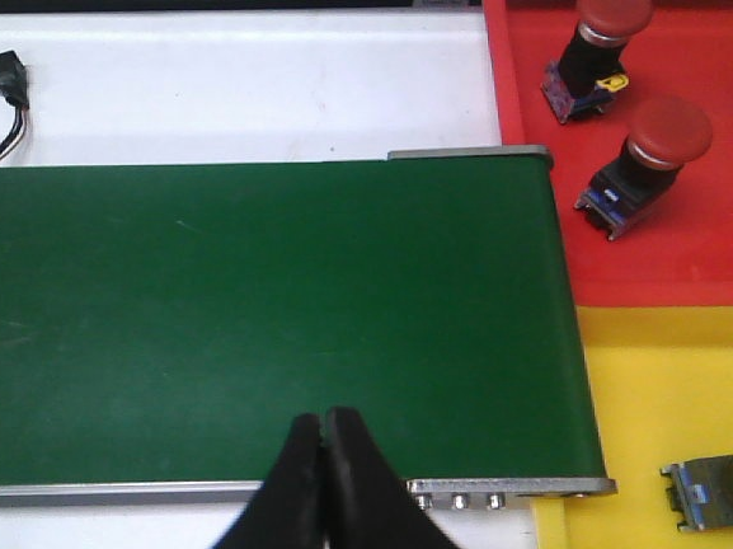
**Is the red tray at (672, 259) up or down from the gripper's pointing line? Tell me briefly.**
It's down in the gripper's frame.

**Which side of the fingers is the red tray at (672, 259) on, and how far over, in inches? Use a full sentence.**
The side offset from the fingertips to the red tray at (672, 259) works out to 7.5 inches right.

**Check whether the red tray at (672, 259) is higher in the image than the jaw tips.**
Yes.

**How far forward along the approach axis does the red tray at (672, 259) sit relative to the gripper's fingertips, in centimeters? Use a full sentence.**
Only counting the approach direction, the red tray at (672, 259) is forward of the fingertip plane by 24.1 centimeters.

